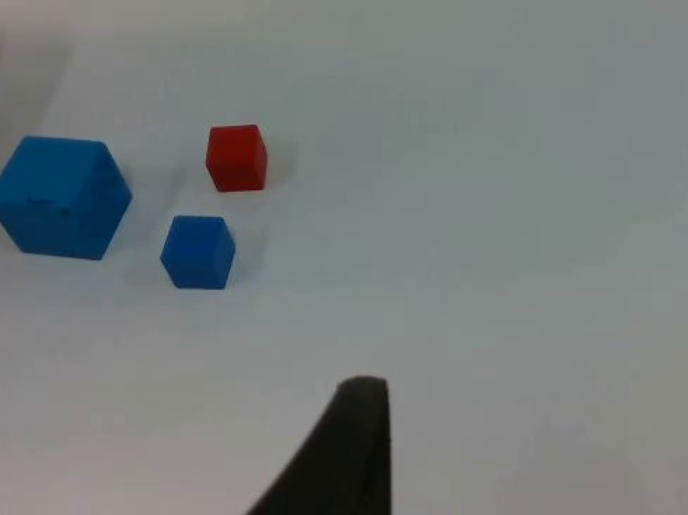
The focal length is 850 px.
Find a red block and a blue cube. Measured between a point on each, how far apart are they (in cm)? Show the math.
Red block: pixel (238, 158), depth ≈ 50.4 cm
Blue cube: pixel (58, 198), depth ≈ 46.2 cm
Offset in the image plane ≈ 9.0 cm
Depth offset = 50.4 - 46.2 = 4.2 cm
Distance = sqrt(offset in the image plane^2 + depth offset^2) = sqrt(9.0^2 + 4.2^2) = 9.9 cm
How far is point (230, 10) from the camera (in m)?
0.641
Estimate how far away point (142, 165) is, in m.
0.543
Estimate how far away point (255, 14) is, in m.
0.636
